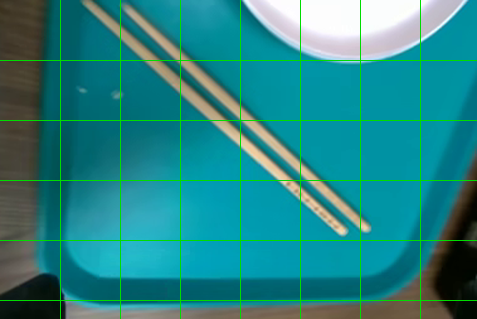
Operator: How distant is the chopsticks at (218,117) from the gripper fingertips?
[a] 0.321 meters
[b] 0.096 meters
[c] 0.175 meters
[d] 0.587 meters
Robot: [c]
